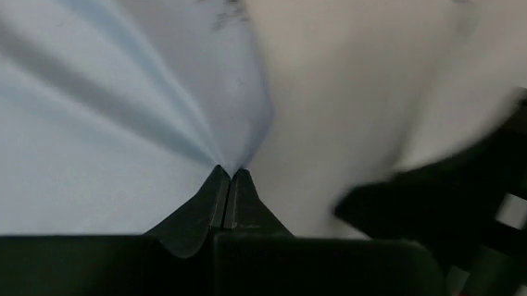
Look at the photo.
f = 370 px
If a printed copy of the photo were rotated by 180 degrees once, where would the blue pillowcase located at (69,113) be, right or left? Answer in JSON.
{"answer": "right"}

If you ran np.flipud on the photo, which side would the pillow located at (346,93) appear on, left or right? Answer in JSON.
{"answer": "right"}

